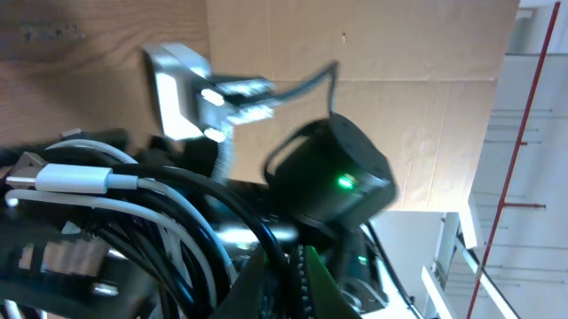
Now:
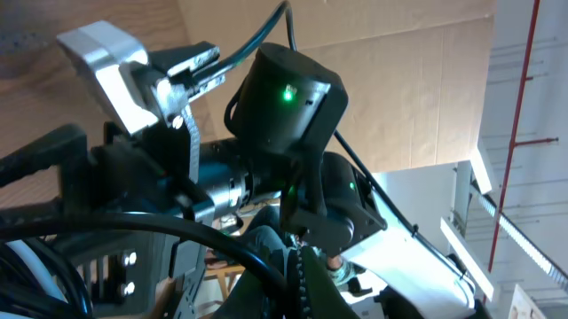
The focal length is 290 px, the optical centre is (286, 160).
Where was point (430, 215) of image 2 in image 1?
[413, 262]
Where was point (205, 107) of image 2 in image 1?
hidden
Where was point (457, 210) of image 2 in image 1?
[440, 261]
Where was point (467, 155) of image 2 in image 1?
[457, 207]
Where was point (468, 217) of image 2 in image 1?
[450, 270]
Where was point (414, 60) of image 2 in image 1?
[419, 108]
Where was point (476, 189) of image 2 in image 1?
[461, 242]
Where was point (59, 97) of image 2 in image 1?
[84, 86]
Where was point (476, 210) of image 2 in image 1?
[459, 264]
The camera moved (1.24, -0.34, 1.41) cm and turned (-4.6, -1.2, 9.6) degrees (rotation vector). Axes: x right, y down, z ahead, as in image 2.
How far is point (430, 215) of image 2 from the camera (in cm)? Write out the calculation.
Match in image 1: (413, 262)
Lens distortion: small
Without the rotation = (413, 262) rotated by (4.6, 1.2, -9.6) degrees = (431, 215)
Shift in x = 431 − 430 = 1 px, too small to triangulate
Estimated depth ≈ 373.1 cm
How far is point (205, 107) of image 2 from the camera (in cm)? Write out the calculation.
Match in image 1: hidden, so can't triangulate
Estimated depth ≈ 82.9 cm
